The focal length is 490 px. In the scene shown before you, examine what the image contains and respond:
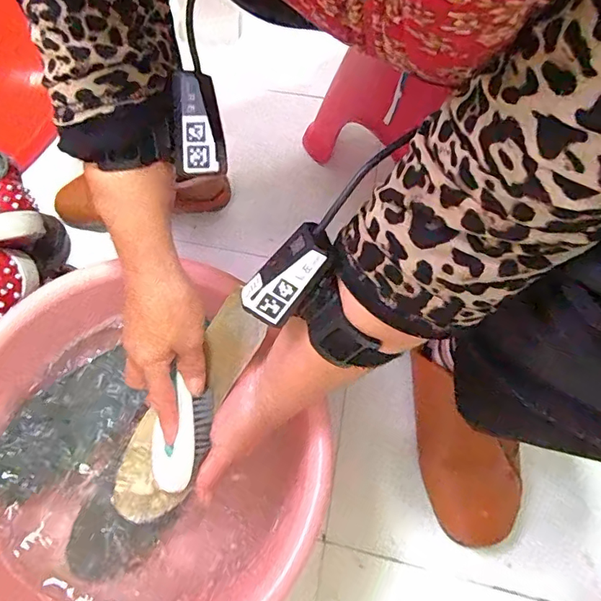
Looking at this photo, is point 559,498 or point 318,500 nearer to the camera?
point 318,500

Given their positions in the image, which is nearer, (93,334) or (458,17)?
(458,17)

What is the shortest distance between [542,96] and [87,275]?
416 mm

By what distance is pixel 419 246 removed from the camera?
0.27 m

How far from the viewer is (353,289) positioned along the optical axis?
30.5 centimetres

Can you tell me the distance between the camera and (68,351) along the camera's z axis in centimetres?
50.6

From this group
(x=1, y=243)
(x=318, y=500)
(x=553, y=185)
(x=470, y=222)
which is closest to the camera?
(x=553, y=185)

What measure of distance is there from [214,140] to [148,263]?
9.8 centimetres

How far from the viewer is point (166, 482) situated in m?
0.41

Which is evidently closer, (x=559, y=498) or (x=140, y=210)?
(x=140, y=210)

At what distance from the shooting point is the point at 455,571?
0.53 metres

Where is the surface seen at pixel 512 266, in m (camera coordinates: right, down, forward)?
(0.096, -0.017, 0.242)

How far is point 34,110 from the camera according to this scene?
0.80 metres

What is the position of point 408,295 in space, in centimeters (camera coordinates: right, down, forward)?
(5.7, -0.4, 27.7)

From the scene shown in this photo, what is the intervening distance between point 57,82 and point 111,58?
0.04 metres

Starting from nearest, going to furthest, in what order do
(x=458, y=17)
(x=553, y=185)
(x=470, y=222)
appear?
(x=458, y=17) → (x=553, y=185) → (x=470, y=222)

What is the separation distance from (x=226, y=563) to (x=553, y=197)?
39.6cm

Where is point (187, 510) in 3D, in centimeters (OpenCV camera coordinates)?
(-10.2, 18.5, 44.1)

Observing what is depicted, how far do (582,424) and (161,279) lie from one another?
26.5cm

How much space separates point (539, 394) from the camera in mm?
318

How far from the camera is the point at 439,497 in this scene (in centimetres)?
51.0

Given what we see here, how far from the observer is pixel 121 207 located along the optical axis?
315mm

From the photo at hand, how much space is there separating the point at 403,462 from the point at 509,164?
15.88 inches
